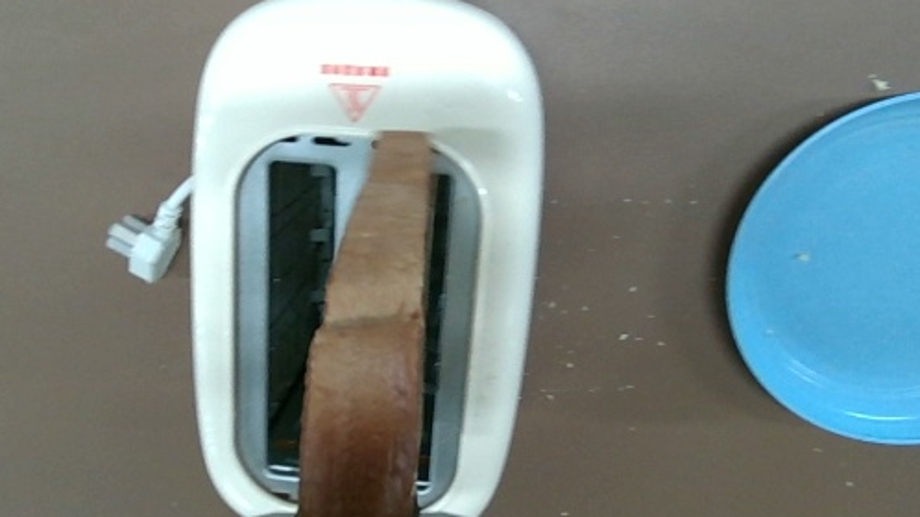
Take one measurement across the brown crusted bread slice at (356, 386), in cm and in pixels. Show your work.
Real size ≈ 1.9 cm
Opposite edges: (307, 383), (419, 392)
Size in the image = √((419 − 307)² + (392 − 383)²) = 112 px
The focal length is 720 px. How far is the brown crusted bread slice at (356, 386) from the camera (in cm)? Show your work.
Depth = focal length × real size / size in the image = 720 × 1.9 / 112 = 12.2 cm
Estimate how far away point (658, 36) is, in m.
0.383
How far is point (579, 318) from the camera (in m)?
0.426
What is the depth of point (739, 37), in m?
0.379
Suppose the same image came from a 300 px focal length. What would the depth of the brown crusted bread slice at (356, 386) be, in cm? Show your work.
Depth = focal length × real size / size in the image = 300 × 1.9 / 112 = 5.1 cm
